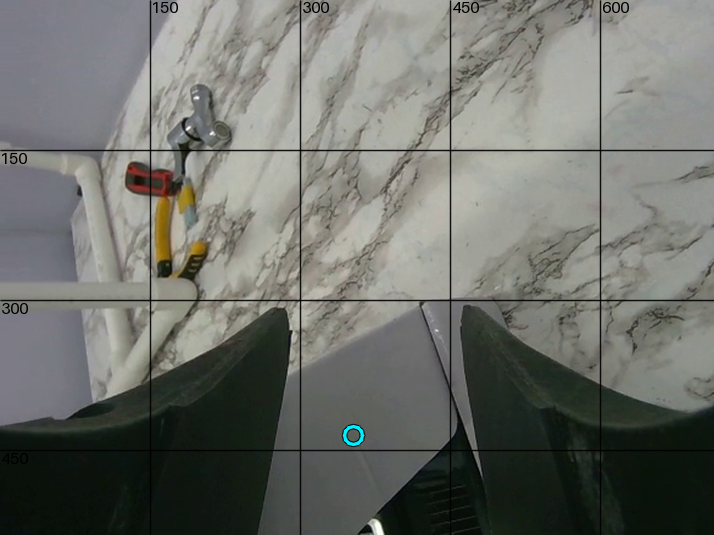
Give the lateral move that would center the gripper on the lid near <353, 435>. 0.008 m left
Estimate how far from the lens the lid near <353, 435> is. 0.164 m
